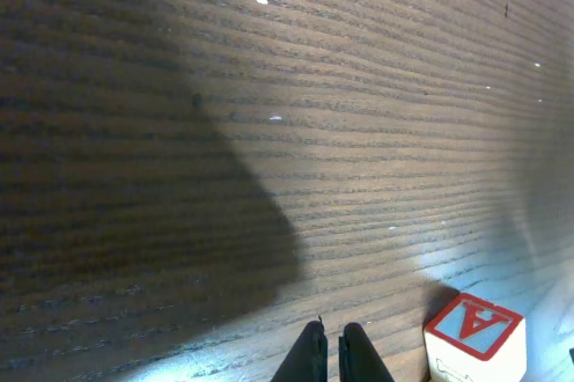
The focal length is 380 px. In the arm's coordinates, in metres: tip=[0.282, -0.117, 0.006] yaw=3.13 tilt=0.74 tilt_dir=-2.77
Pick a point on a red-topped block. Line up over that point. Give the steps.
Red-topped block: pixel (476, 331)
Spot straight below the gripper: (286, 314)
Gap right in the image ≈ 0.075 m
Gap up in the image ≈ -0.024 m
Image right, in the arm's axes = (cos(yaw), sin(yaw)) = (cos(3.13), sin(3.13)) = (-1.000, 0.012)
Image up, in the arm's axes = (-sin(yaw), cos(yaw)) = (-0.012, -1.000)
Move = gap right · image right + gap up · image up = 0.075 · (-1.000, 0.012) + (-0.024) · (-0.012, -1.000) = (-0.075, 0.025) m
New position = tip + move = (0.282, -0.117) + (-0.075, 0.025) = (0.207, -0.092) m
Distance to move = √((-0.075)² + 0.025²) = 0.079 m
Lined up already (within 0.02 m)? 0.079 ≥ 0.02, so no
